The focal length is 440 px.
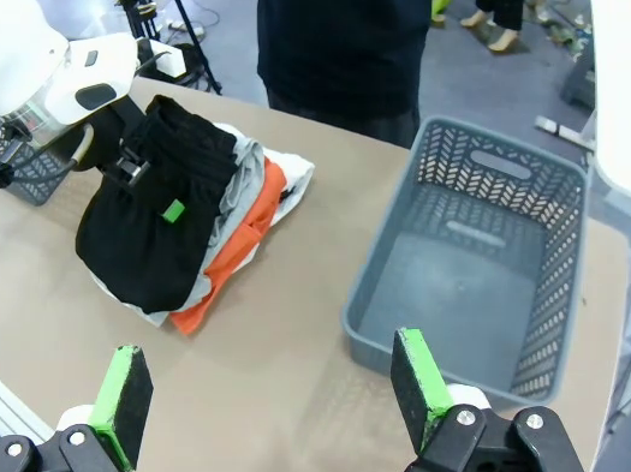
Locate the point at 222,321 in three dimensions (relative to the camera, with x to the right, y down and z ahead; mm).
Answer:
(-115, 107, 532)

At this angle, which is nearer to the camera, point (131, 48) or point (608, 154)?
point (131, 48)

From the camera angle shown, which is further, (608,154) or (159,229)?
(608,154)

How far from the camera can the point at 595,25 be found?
0.87 metres

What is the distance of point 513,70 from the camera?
2.09 meters

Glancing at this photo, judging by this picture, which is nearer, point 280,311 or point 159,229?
point 159,229

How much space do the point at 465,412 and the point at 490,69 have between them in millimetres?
2376

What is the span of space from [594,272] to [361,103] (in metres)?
0.51

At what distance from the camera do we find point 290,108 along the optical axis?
0.90 meters

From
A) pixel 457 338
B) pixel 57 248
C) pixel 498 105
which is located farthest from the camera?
pixel 498 105

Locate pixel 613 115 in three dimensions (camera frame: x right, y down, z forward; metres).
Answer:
(0.597, -0.237, 0.707)

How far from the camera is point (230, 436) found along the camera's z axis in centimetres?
46.1

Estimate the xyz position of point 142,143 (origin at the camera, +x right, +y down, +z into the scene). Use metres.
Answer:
(-0.203, -0.110, 0.482)

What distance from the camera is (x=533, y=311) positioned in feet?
1.66

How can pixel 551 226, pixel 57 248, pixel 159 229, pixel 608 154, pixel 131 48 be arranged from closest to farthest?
pixel 131 48
pixel 159 229
pixel 551 226
pixel 57 248
pixel 608 154

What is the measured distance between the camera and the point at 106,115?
1.119 feet

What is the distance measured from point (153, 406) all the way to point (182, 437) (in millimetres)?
54

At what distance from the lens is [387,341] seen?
50.7cm

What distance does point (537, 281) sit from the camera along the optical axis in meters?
0.54

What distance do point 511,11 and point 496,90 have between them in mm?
535

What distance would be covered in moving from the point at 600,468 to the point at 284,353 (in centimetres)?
137.1

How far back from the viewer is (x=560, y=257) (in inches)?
18.64

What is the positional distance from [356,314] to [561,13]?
3.00 m
